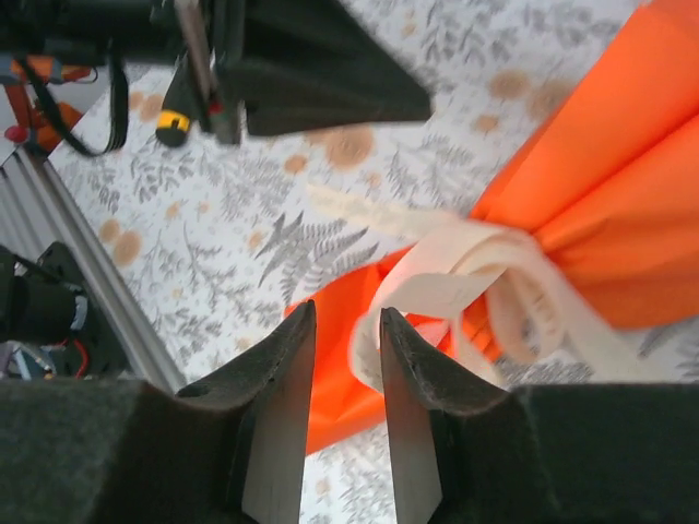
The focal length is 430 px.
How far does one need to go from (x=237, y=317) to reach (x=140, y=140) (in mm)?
276

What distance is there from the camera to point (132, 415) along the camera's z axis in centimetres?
3.3

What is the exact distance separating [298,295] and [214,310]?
8.7 cm

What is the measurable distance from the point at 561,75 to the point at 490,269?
20.7 cm

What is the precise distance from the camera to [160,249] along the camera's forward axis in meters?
0.443

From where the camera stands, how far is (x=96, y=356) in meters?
0.418

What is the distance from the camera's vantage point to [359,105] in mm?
168

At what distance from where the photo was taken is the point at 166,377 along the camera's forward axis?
39.2 centimetres

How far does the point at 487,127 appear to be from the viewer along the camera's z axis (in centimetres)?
34.8

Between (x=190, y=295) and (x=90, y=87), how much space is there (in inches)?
16.42

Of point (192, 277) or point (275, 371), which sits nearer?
point (275, 371)

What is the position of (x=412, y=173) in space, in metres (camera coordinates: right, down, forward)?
(0.051, -0.073, 0.360)

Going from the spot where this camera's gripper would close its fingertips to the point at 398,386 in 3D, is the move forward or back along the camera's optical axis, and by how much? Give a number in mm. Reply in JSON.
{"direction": "back", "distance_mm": 60}

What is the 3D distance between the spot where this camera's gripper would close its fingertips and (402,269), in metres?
0.086

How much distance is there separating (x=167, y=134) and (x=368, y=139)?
233 millimetres

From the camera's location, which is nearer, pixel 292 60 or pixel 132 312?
pixel 292 60

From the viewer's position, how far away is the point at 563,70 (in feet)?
1.109

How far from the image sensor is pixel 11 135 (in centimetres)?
59.3

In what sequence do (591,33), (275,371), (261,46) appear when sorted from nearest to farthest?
1. (275,371)
2. (261,46)
3. (591,33)

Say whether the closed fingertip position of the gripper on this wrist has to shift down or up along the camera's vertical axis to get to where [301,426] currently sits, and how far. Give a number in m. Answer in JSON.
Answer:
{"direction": "down", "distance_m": 0.022}

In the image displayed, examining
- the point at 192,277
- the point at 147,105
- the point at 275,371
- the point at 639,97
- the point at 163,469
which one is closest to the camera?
the point at 163,469

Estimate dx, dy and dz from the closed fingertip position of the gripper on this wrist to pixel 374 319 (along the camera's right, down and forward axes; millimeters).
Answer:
(14, 12, 81)

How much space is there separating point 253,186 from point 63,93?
15.55 inches

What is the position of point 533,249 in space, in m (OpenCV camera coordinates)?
(0.100, -0.006, 0.236)

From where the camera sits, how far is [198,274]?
414mm

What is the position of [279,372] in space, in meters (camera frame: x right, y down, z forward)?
(-0.015, 0.023, 0.087)

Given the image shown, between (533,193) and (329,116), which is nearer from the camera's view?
(329,116)
